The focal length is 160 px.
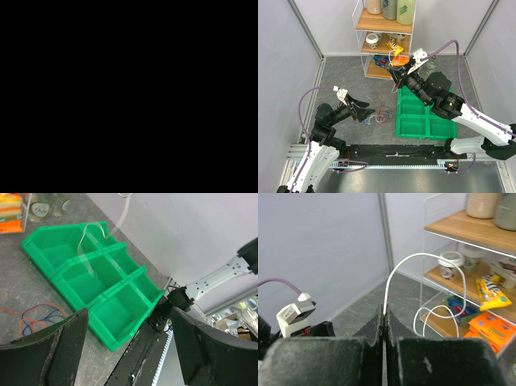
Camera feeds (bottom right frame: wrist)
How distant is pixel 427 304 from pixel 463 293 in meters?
0.32

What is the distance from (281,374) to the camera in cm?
3.0

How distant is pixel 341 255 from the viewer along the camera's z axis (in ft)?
2.52

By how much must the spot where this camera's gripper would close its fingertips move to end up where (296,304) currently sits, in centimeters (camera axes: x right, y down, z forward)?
(-15.7, 0.8, 13.0)

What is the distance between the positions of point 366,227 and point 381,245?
153 millimetres

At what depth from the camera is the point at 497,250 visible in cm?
31.8

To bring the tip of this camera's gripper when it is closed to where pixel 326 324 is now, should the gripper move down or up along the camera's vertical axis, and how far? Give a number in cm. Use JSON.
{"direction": "down", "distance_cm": 5.8}

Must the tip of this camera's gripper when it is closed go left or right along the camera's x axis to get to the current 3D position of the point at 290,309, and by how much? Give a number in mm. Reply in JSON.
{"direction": "left", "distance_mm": 168}

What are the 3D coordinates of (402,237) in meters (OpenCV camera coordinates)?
(0.088, -0.286, 0.853)

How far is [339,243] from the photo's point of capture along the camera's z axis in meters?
0.73

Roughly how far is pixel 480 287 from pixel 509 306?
0.08 meters

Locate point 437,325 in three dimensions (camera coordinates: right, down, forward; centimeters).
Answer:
(21.6, 15.0, 65.8)

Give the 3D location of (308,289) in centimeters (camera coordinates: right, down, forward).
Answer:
(-35.5, 0.0, 71.2)

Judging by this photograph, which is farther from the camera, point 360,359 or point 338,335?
point 338,335

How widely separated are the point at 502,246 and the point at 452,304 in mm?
370

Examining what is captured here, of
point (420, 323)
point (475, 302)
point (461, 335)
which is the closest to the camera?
point (475, 302)

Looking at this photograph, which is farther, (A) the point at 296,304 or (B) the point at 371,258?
(B) the point at 371,258

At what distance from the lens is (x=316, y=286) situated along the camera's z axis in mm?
732

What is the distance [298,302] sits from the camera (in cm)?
28.4

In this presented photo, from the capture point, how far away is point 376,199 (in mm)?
778

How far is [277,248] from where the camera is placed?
566mm

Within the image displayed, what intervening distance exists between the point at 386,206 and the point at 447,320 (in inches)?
25.10

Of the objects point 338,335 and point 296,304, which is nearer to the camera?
point 296,304

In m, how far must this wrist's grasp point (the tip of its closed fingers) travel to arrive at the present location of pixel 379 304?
0.67

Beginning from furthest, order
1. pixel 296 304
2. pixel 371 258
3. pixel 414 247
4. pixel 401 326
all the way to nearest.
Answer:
1. pixel 371 258
2. pixel 414 247
3. pixel 296 304
4. pixel 401 326

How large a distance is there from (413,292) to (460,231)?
486mm

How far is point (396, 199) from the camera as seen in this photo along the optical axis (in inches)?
29.48
